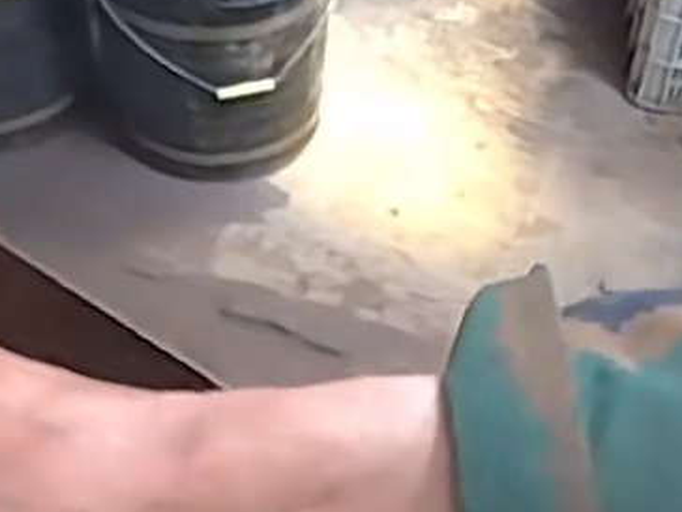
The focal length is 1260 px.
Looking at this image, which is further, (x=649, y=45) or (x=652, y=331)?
(x=649, y=45)

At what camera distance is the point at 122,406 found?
307mm

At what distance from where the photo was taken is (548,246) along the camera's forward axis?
1.831 meters

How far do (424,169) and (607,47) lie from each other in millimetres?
472

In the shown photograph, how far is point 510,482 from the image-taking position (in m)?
0.296

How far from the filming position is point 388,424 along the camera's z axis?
31.2 centimetres

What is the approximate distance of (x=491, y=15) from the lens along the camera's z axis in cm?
219.1

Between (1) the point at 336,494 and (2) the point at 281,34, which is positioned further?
(2) the point at 281,34

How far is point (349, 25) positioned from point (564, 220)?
1.786 ft

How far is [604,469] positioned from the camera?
29.6 cm

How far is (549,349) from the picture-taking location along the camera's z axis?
31.3 cm

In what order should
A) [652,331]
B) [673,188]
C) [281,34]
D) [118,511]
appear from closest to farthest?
[118,511] < [652,331] < [281,34] < [673,188]

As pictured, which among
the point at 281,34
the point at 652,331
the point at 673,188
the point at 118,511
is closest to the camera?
the point at 118,511

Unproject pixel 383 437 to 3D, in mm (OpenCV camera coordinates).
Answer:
(10, 45, 310)

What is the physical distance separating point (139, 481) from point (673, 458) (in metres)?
0.126

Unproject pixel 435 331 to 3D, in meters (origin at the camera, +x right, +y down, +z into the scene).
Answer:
(0.126, 0.100, 1.669)

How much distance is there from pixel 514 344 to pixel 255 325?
1363mm

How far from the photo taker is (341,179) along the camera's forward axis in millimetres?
1915

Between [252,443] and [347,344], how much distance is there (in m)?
1.366

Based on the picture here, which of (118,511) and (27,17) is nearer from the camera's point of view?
(118,511)

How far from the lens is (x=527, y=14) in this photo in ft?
7.141

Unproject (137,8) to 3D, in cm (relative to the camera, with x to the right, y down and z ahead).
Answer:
(-26.8, -32.6, 167.1)

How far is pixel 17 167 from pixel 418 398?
1.612 metres
